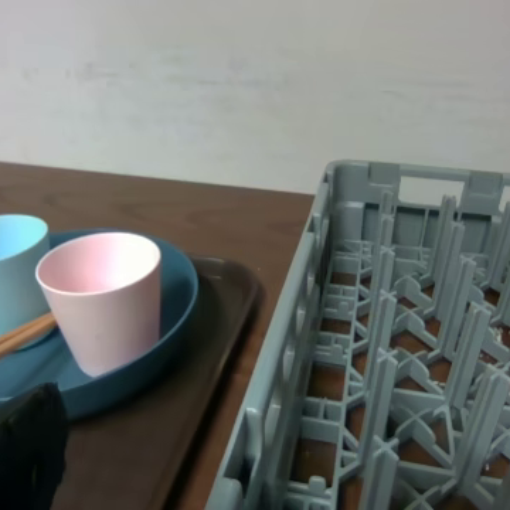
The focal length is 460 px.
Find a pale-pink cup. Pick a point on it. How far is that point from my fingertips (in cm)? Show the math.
Where the fingertips would meet: at (282, 421), depth ~ 9.5 cm
Pale-pink cup: at (99, 271), depth ~ 32.4 cm
Ahead = object depth - fingertip depth = 32.4 - 9.5 = 22.9 cm
Right of the fingertips ~ -13.0 cm
Down from the fingertips ~ -2.2 cm
Total distance = sqrt(ahead**2 + right**2 + down**2) = sqrt(22.9**2 + (-13.0)**2 + (-2.2)**2) = 26.4 cm
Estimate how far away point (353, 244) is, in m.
0.478
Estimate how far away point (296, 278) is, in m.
0.264
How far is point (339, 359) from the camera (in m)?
0.342
